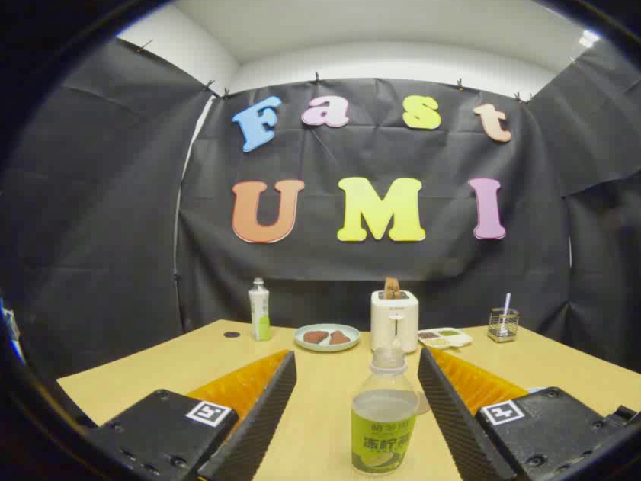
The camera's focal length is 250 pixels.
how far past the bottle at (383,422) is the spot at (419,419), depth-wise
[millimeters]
108 mm
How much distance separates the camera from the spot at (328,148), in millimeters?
904 mm
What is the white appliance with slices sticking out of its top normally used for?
Toasting bread
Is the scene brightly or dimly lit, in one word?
Brightly
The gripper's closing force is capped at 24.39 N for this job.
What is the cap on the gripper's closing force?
The closing force is capped at 24.39 N.
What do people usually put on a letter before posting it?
A postage stamp
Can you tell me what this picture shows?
A gripper's two fingers are around a bottle with a green label at a light wooden table holding various items, with colourful letters on a black curtain behind.
